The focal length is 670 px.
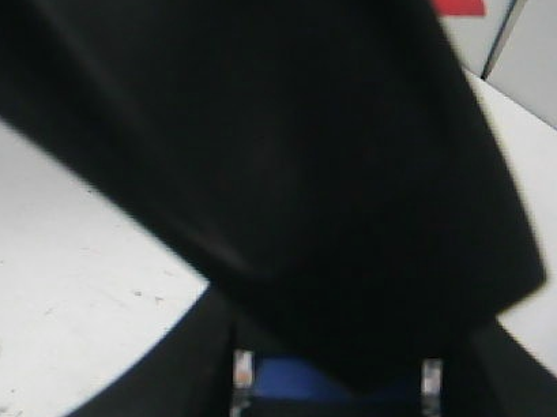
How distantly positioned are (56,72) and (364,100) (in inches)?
1.15

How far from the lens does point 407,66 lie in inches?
2.55

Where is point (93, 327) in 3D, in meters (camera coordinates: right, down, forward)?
(-0.098, 0.063, 0.377)

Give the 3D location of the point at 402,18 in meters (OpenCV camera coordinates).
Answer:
(0.012, -0.019, 0.064)

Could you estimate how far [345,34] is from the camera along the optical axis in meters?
0.07

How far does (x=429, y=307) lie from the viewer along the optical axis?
0.08 m

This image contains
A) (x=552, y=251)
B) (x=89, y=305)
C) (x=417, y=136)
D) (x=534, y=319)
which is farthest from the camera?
(x=552, y=251)

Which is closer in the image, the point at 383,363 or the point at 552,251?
the point at 383,363

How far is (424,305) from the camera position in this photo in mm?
75

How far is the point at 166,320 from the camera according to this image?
0.39 meters

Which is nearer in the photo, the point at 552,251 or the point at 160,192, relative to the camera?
the point at 160,192

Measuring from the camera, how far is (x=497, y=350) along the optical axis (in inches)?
3.42

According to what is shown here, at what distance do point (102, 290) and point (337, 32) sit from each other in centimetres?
34.7

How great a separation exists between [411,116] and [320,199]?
0.01m

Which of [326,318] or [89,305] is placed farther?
[89,305]

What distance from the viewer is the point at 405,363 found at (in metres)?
0.08

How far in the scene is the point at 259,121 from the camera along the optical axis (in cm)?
6.8

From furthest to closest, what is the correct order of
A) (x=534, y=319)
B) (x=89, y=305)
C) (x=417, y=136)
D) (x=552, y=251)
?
(x=552, y=251) > (x=534, y=319) > (x=89, y=305) > (x=417, y=136)

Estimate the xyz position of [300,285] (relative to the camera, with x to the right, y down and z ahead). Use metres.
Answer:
(0.002, 0.008, 0.071)

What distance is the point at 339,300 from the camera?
73 mm

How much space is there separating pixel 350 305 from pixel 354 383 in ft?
0.07

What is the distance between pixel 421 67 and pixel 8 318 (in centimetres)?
35.2
